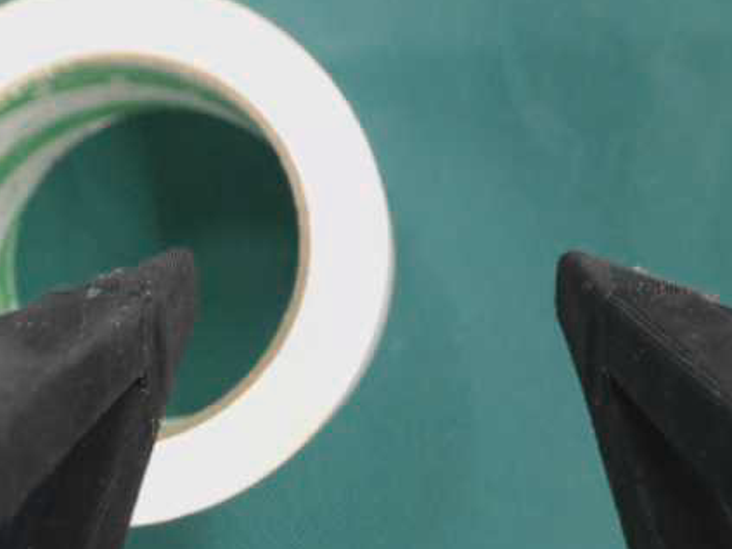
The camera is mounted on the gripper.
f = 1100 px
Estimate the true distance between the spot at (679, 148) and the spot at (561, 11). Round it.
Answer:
roughly 5 centimeters
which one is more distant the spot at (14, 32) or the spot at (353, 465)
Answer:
the spot at (353, 465)
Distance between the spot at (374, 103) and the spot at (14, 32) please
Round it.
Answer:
roughly 9 centimeters
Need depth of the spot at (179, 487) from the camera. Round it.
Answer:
roughly 22 centimeters
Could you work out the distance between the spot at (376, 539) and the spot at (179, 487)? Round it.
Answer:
roughly 7 centimeters
